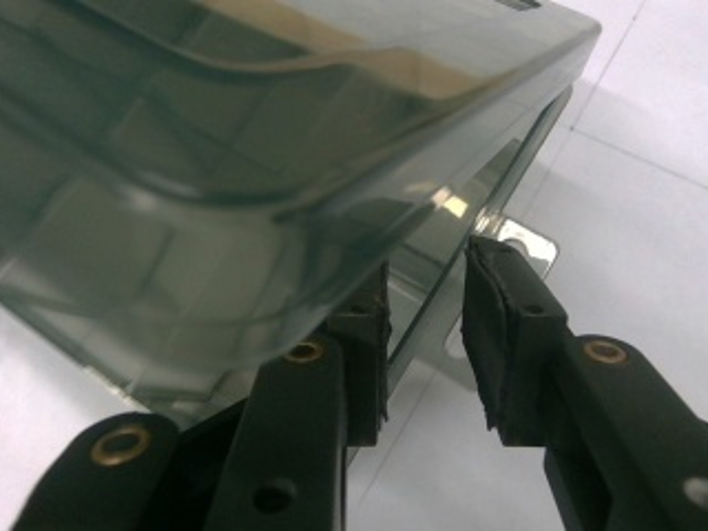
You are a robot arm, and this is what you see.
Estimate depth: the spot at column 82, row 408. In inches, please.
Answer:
6.2
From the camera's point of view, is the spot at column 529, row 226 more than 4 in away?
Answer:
yes
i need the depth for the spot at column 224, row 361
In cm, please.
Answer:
14.2
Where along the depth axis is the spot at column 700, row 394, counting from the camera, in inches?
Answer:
5.1
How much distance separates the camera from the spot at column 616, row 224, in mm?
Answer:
147
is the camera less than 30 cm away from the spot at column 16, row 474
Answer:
yes
